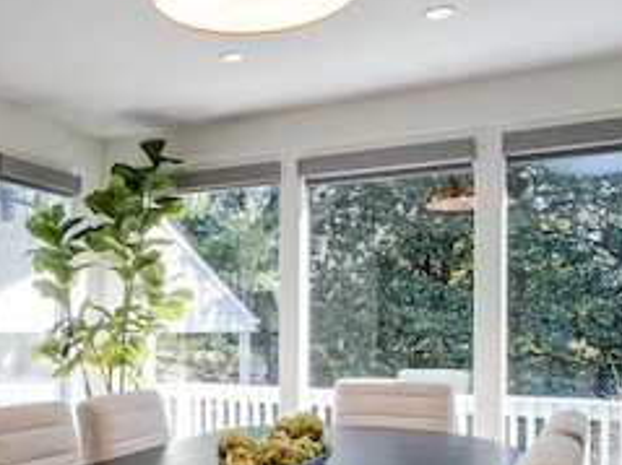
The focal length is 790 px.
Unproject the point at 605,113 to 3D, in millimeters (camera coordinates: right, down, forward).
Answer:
(1250, -506, 4052)

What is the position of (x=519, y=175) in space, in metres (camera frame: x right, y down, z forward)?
(0.95, -0.25, 4.22)

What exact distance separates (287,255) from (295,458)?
2.54m

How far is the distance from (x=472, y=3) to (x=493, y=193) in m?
1.16

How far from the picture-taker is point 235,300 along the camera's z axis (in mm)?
4662

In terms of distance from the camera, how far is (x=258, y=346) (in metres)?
4.54

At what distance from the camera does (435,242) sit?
4.31 meters

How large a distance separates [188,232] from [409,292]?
4.57 ft

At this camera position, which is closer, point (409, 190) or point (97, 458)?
point (97, 458)

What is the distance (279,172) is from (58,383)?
5.76 ft

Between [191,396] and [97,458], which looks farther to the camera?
[191,396]

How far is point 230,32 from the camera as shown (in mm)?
2233

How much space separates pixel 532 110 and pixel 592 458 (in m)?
1.66

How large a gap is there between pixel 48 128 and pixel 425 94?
2020 millimetres

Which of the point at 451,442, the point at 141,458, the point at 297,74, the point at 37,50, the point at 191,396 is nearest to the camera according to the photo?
the point at 141,458

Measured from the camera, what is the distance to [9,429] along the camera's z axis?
2.04 metres

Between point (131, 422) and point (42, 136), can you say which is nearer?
point (131, 422)

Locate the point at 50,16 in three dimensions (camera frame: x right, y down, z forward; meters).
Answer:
(-1.02, -0.84, 3.03)

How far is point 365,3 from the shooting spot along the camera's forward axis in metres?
3.18

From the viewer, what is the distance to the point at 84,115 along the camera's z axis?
4.39 metres

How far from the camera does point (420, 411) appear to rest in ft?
11.1

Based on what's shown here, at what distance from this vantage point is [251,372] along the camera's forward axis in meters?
4.54

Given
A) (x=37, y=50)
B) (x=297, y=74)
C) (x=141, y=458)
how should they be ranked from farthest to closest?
(x=297, y=74), (x=37, y=50), (x=141, y=458)
